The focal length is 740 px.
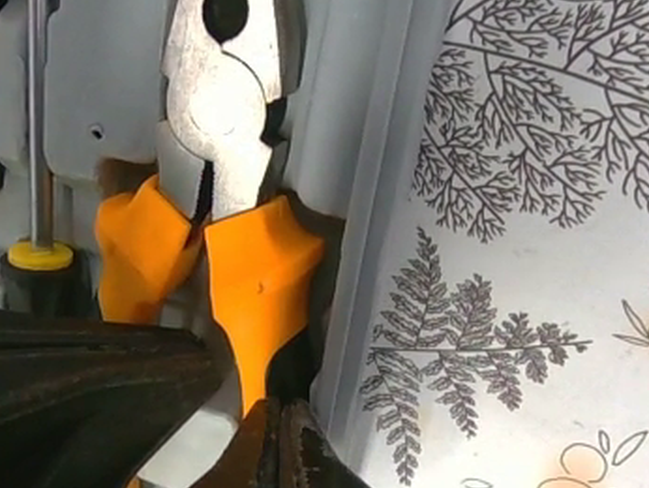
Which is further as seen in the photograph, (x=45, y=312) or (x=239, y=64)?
(x=45, y=312)

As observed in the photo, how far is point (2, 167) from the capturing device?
163mm

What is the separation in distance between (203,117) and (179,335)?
47 millimetres

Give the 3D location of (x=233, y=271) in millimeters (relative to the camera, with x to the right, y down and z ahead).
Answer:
(-17, 5, 140)

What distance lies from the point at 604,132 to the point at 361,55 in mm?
46

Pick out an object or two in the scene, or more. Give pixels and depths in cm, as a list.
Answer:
- pliers [233,53]: 13.3 cm
- tablecloth [618,147]: 13.7 cm

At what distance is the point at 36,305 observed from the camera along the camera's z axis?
16.1 cm

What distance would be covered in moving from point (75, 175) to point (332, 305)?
0.060m

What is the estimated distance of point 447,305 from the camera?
0.509 feet

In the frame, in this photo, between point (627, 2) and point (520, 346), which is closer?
point (627, 2)

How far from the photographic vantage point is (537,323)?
0.492 ft

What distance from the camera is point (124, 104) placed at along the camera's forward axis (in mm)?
145

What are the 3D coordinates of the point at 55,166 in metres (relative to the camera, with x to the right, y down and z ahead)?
(-0.056, -0.016, 0.153)

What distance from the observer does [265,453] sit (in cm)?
10.7

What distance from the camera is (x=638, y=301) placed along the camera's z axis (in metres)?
0.143

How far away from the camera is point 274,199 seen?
141 mm

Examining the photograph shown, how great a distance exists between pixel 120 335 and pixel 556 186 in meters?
0.088
